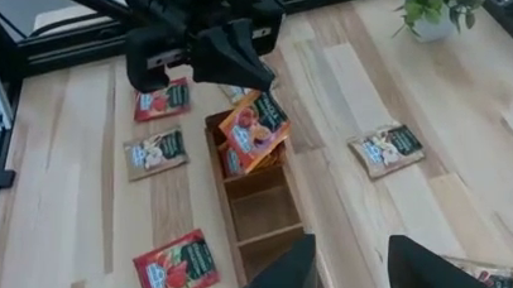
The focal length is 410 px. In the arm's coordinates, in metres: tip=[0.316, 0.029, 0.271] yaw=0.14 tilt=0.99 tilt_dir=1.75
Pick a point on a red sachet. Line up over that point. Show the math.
Red sachet: at (255, 129)
Going straight down, the gripper lands: below the picture
Error right in the picture: about -0.085 m
Error up in the picture: about 0.245 m
Picture right, in the arm's axes = (cos(yaw), sin(yaw)) = (cos(0.14), sin(0.14)) = (0.990, 0.140)
Picture up, in the arm's axes = (-sin(yaw), cos(yaw)) = (-0.140, 0.990)
Move = error right * picture right + error up * picture up = -0.085 * (0.990, 0.140) + 0.245 * (-0.140, 0.990) = (-0.118, 0.231) m
Target = tip + move = (0.316, 0.029) + (-0.118, 0.231) = (0.198, 0.260) m
Length of the move = sqrt((-0.118)^2 + 0.231^2) = 0.259 m
Already lined up (within 0.02 m)? 0.259 >= 0.02, so no
